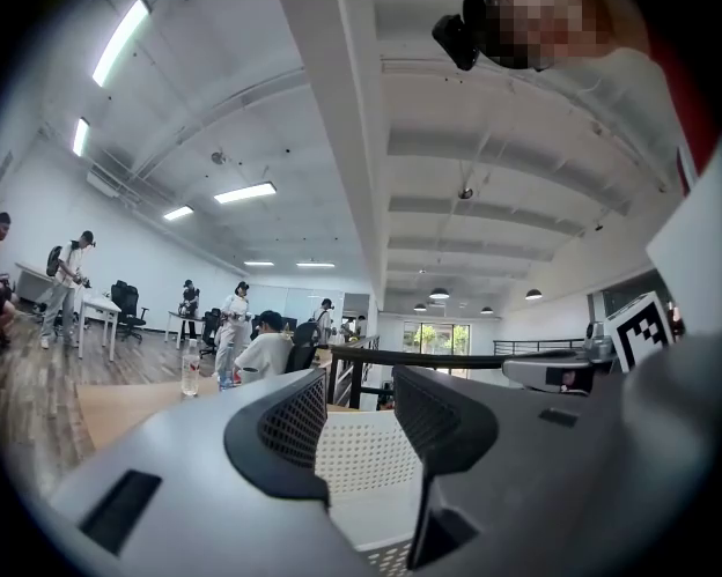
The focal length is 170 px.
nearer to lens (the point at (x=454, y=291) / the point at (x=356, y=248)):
The point at (x=356, y=248).
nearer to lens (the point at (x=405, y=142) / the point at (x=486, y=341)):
The point at (x=405, y=142).
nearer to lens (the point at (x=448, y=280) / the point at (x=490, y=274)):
The point at (x=490, y=274).
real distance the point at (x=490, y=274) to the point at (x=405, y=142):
18.7 ft.
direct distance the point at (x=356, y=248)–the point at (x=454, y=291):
14.1 ft.
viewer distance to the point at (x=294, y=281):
19.3 ft.
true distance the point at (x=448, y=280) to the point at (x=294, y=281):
19.4 ft.
